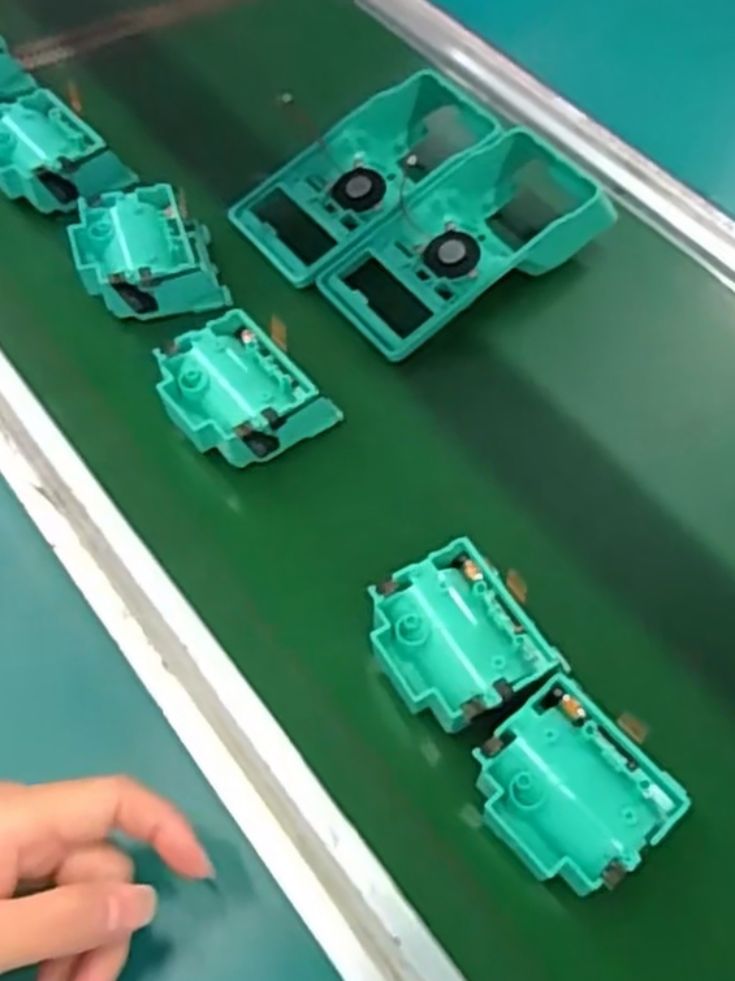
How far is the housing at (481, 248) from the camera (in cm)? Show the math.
Opposite edges: (349, 322), (579, 169)
Actual size ≈ 17.3 cm
Size in the image = sqrt((579 - 349)^2 + (322 - 169)^2) = 276 px
Focal length ≈ 890 px
Distance = focal length * actual size / size in the image = 890 * 17.3 / 276 = 55.8 cm
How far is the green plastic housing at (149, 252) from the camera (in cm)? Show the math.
Opposite edges: (75, 268), (209, 239)
Actual size ≈ 8.2 cm
Size in the image = sqrt((209 - 75)^2 + (268 - 239)^2) = 137 px
Distance = focal length * actual size / size in the image = 890 * 8.2 / 137 = 53.3 cm
